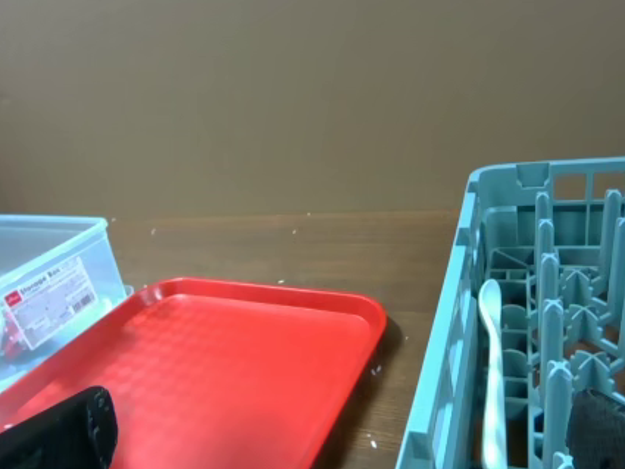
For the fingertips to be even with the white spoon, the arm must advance 22.8 centimeters.
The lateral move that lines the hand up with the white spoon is 10.5 centimeters right.
